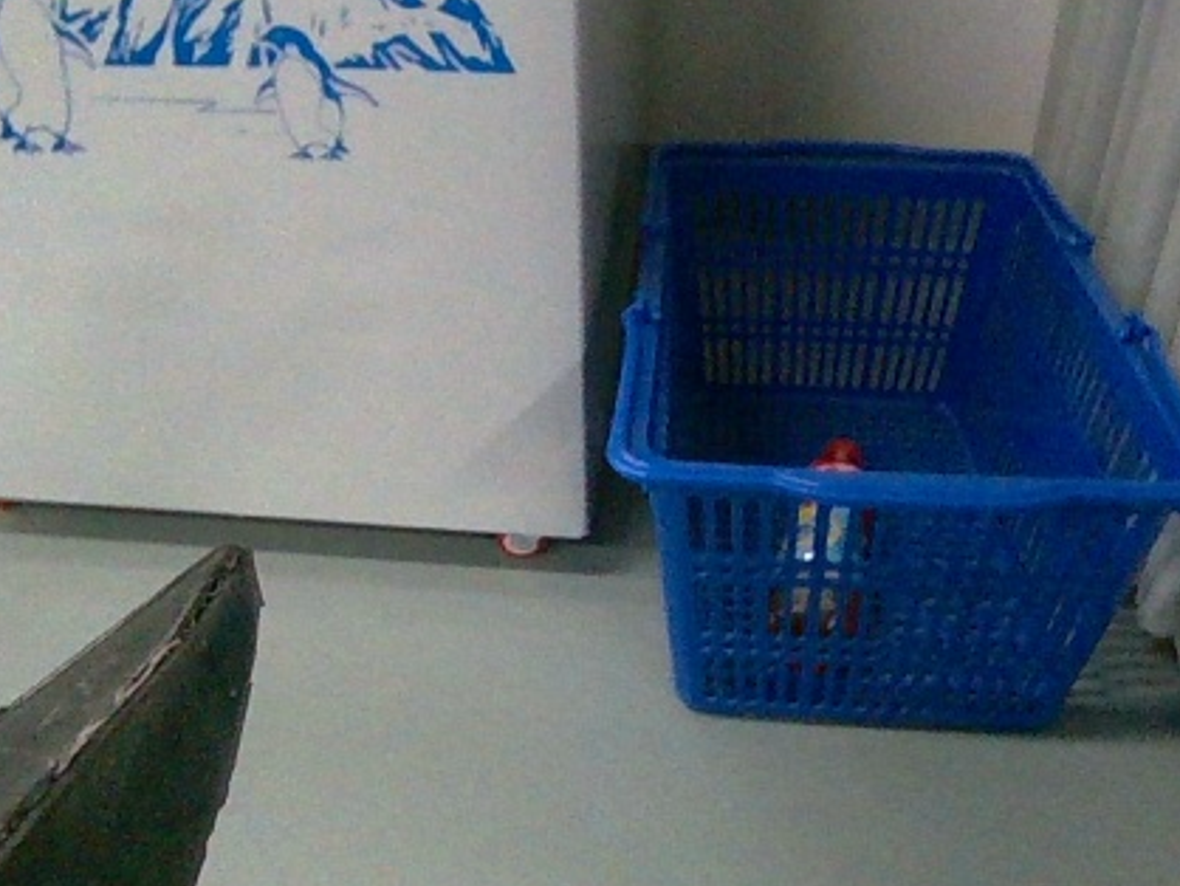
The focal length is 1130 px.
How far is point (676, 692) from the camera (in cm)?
79.1
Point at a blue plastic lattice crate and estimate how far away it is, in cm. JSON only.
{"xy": [983, 622], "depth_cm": 70.2}
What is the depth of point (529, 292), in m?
0.735
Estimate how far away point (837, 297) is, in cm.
99.6
